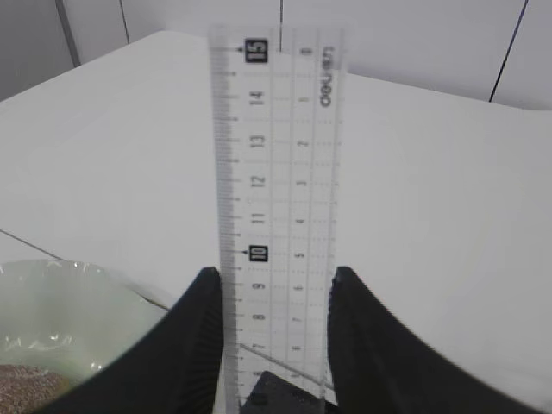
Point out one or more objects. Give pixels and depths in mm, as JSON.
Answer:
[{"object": "ruler", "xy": [276, 197], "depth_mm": 105}]

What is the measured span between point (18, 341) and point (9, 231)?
0.158 m

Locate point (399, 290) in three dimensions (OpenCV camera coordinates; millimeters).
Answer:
(114, 93, 397)

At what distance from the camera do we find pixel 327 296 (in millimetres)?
117

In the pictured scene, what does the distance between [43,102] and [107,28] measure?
1.488 ft

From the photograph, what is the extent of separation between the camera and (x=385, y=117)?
0.657 m

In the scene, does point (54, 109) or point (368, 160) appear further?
point (54, 109)

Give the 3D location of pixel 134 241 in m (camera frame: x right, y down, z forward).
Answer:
(-0.149, 0.053, 0.445)

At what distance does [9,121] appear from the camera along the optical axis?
25.20 inches

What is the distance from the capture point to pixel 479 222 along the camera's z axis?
47.2 cm

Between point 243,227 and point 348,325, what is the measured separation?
36 millimetres

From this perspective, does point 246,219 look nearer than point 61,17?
Yes

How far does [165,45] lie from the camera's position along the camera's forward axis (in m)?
0.893

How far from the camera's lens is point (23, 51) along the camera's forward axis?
104.1 centimetres

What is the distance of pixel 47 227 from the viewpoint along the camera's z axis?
1.509 ft

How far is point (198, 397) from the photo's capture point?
83mm

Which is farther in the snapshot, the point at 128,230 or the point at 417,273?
the point at 128,230
